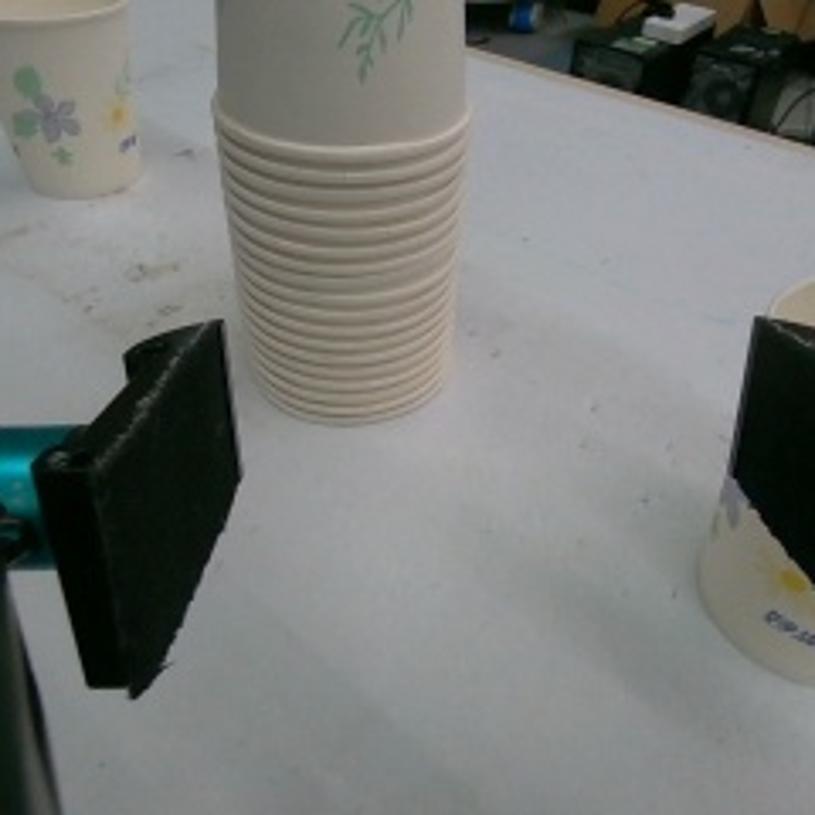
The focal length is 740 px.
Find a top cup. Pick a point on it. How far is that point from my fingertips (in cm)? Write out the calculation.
Where the fingertips would meet: pixel (485, 449), depth ≈ 11.2 cm
Top cup: pixel (341, 69), depth ≈ 17.2 cm
Forward = object depth - fingertip depth = 17.2 - 11.2 = 6.0 cm
Right of the fingertips ≈ -2.9 cm
Down from the fingertips ≈ -8.5 cm
Total distance = sqrt(forward^2 + right^2 + down^2) = sqrt(6.0^2 + (-2.9)^2 + (-8.5)^2) = 10.8 cm
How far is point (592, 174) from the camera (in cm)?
39.3
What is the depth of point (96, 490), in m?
0.072
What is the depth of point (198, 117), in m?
0.426
